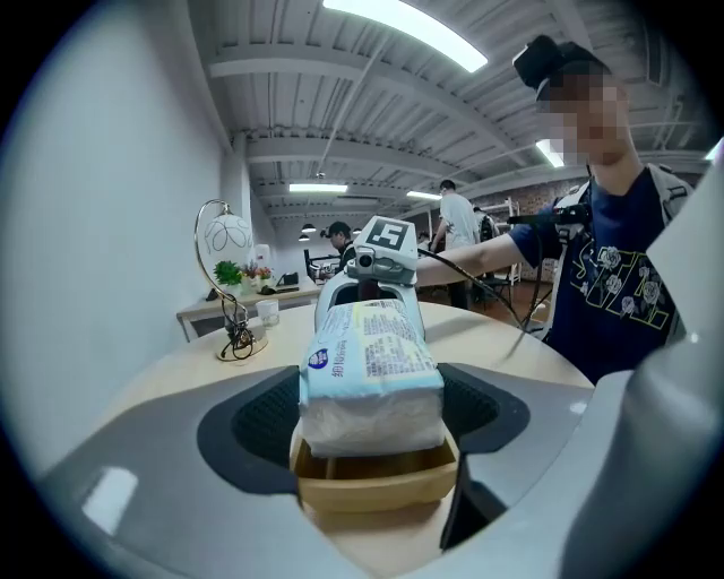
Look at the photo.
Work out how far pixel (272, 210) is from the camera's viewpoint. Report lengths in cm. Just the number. 436.1
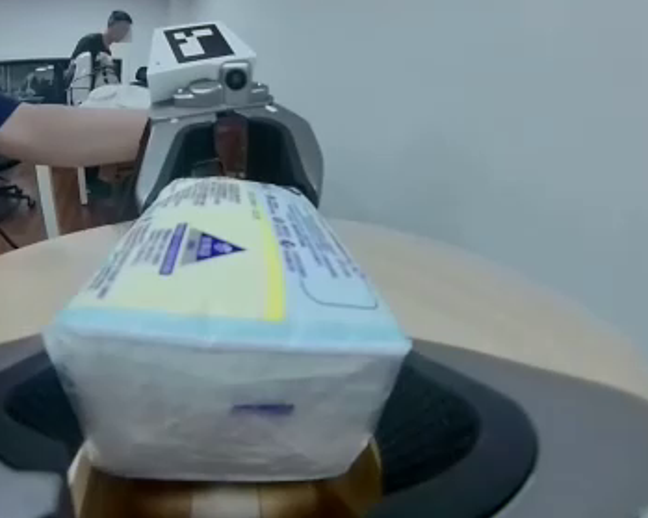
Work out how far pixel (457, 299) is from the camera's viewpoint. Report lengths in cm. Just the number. 41.7
